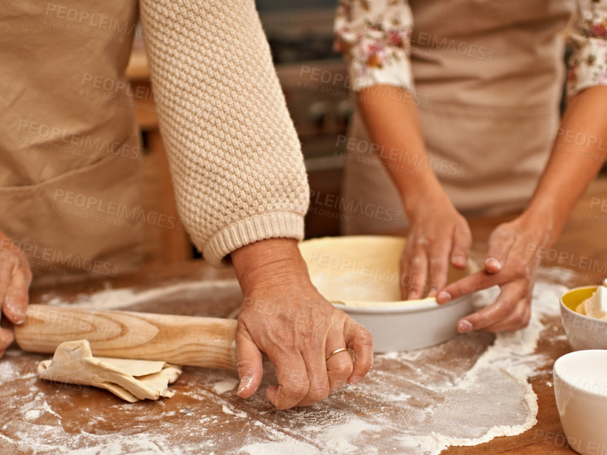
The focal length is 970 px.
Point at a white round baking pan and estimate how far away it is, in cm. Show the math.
Position in the image: (379, 293)
Endpoints: (301, 244), (454, 334)
Size in pixels = √((454 - 301)² + (334 - 244)²) = 178 px
Real size ≈ 18.2 cm
Distance = focal length × real size / size in pixels = 970 × 18.2 / 178 = 99.2 cm
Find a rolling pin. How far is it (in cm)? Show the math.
Position in the image: (133, 334)
Endpoints: (17, 326), (235, 346)
Size in pixels = √((235 - 17)² + (346 - 326)²) = 219 px
Real size ≈ 19.1 cm
Distance = focal length × real size / size in pixels = 970 × 19.1 / 219 = 84.6 cm
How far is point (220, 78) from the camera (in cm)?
83.5
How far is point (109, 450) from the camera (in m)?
0.743
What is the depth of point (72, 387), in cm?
83.4
